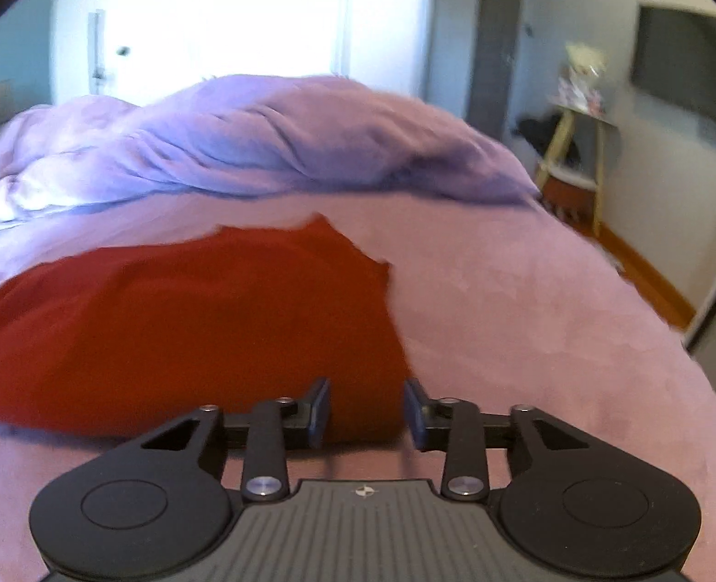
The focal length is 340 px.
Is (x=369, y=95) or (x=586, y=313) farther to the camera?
(x=369, y=95)

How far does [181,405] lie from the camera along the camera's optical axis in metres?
0.17

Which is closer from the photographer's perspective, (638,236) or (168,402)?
(168,402)

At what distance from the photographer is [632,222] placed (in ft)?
4.33

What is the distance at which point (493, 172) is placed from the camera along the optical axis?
440mm

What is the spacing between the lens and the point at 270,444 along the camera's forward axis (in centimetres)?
7.0

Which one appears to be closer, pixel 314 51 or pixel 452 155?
pixel 452 155

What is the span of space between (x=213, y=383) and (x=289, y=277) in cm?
11.2

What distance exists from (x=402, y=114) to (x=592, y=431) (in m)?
0.45

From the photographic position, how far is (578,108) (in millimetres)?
1240

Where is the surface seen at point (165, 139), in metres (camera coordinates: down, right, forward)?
(-0.274, -0.344, 0.504)

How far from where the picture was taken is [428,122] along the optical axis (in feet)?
1.45

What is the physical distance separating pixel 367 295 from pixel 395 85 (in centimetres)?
191.9

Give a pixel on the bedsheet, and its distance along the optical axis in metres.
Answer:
(520, 325), 0.255 metres

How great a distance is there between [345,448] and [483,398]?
0.09 metres

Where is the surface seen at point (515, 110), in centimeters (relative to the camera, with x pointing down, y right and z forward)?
(-143.8, 122.5, 224.2)

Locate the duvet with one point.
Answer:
(268,141)

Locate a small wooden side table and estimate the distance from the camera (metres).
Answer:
(559, 138), 1.468 metres

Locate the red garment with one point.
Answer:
[199, 325]

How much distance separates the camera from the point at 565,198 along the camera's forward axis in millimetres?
1641

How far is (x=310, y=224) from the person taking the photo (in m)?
0.35
